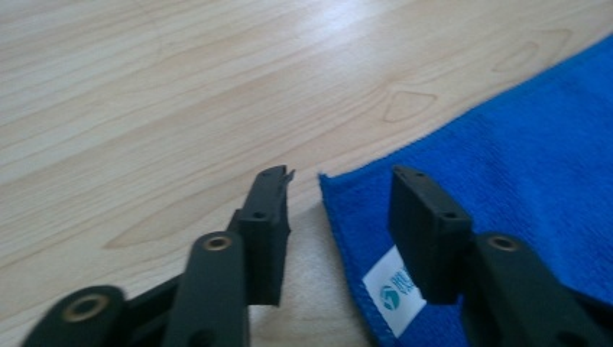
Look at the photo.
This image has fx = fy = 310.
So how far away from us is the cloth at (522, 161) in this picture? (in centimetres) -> 13.3 centimetres
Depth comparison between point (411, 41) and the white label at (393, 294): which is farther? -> point (411, 41)
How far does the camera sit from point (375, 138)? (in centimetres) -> 14.1 centimetres
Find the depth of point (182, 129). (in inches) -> 5.6 inches
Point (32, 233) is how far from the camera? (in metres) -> 0.119 metres
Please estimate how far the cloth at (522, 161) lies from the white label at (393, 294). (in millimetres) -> 87 millimetres
